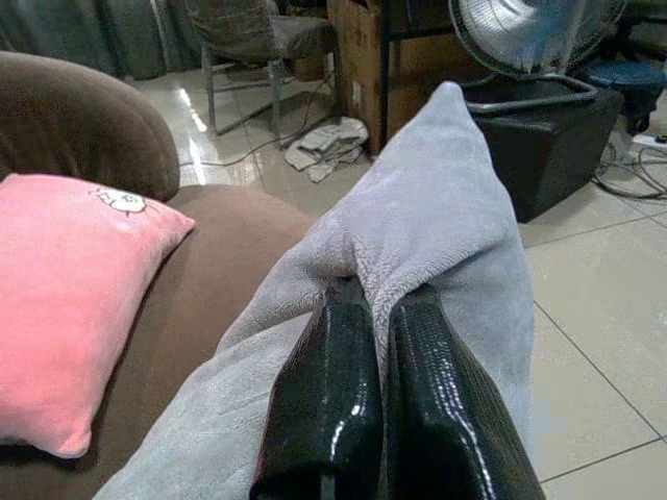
Between the grey pillow at (443, 199) and the spot at pixel (329, 144), the distance is 1483 millimeters.
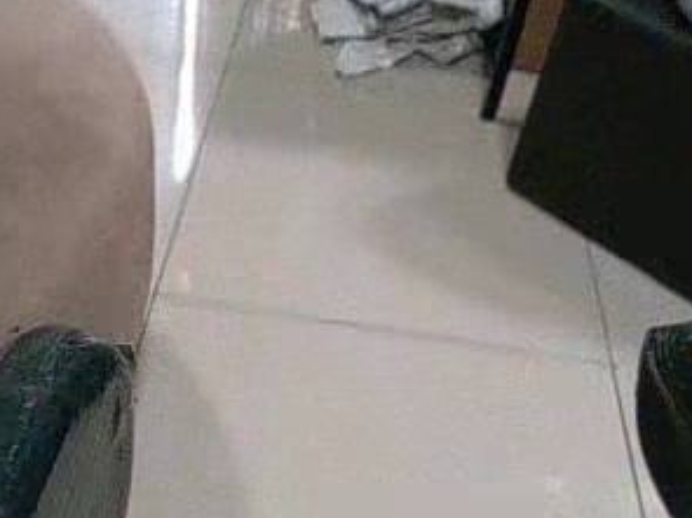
Between the spot at pixel (367, 308) and the spot at pixel (639, 273), the distance is 376 millimeters.
